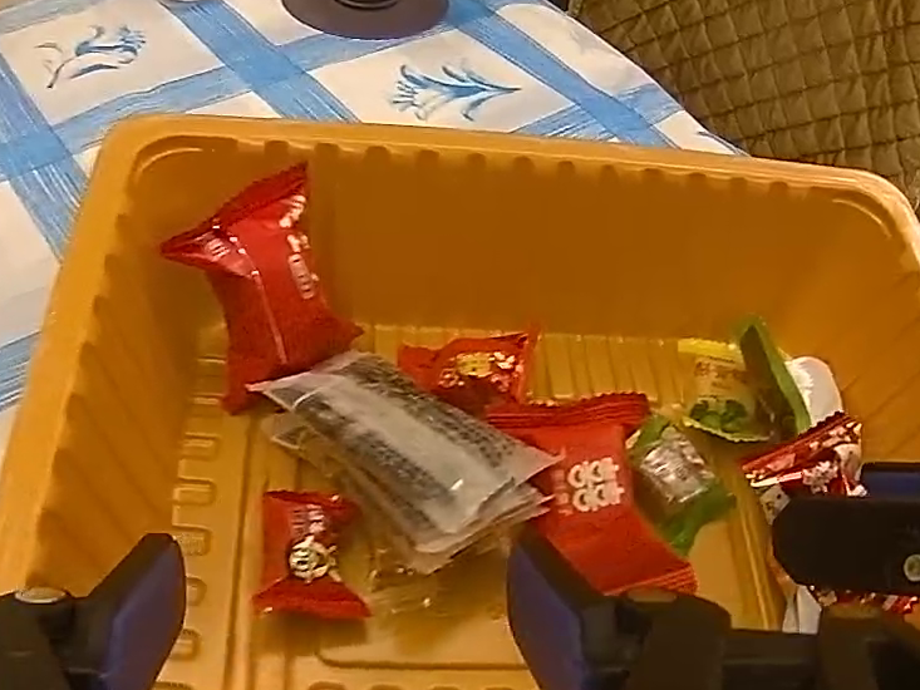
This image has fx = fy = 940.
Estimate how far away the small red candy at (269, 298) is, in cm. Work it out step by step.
Physical size: about 5.5 cm
Opposite edges: (230, 201), (299, 371)
Size in the image = sqrt((299 - 230)^2 + (371 - 201)^2) = 183 px
Distance = focal length * physical size / size in the image = 940 * 5.5 / 183 = 28.3 cm
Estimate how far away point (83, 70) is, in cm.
42.1
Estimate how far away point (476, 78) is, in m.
0.43
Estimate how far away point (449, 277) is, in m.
0.31
